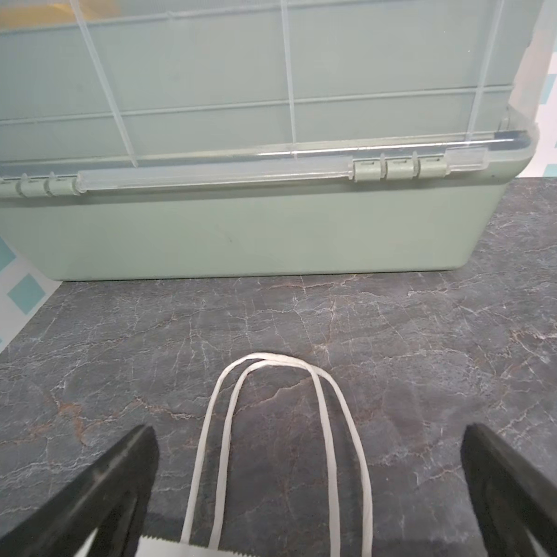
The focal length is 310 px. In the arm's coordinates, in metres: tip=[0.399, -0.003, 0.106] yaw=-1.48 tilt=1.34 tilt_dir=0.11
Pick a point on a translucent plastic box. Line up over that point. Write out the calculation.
Translucent plastic box: pixel (164, 138)
Going straight down, the gripper lands at: (316, 530)
Error right in the picture ≈ -0.088 m
Error up in the picture ≈ 0.167 m
Picture right, in the arm's axes = (cos(yaw), sin(yaw)) = (cos(-1.48), sin(-1.48)) = (0.091, -0.996)
Picture up, in the arm's axes = (-sin(yaw), cos(yaw)) = (0.996, 0.091)
Move = error right × picture right + error up × picture up = -0.088 × (0.091, -0.996) + 0.167 × (0.996, 0.091) = (0.158, 0.103) m
Goal = tip + move = (0.399, -0.003) + (0.158, 0.103) = (0.557, 0.100) m
Distance to move = √(0.158² + 0.103²) = 0.189 m
Lined up before the move (within 0.02 m)? 0.189 ≥ 0.02, so no
